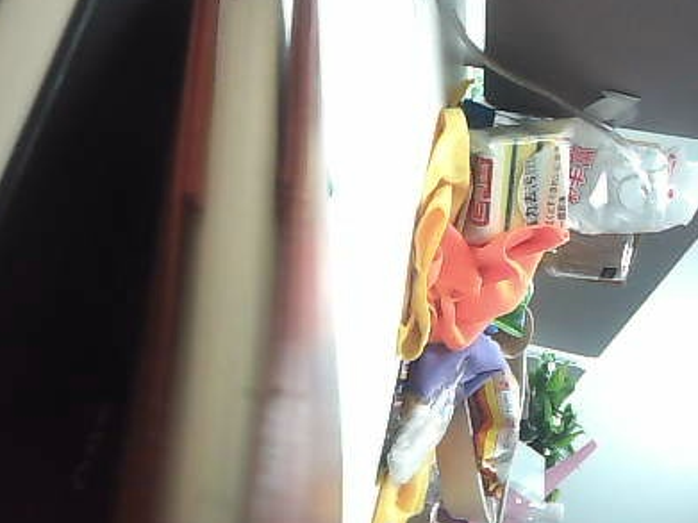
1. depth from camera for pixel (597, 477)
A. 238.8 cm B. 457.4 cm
B. 457.4 cm
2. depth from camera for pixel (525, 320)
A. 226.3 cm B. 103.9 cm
B. 103.9 cm
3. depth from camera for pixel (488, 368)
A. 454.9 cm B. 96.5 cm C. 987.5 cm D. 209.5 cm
B. 96.5 cm
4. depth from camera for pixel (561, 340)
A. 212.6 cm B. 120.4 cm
A. 212.6 cm
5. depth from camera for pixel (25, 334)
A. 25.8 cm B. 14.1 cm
B. 14.1 cm
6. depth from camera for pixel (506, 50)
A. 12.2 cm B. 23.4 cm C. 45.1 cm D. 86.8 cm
D. 86.8 cm
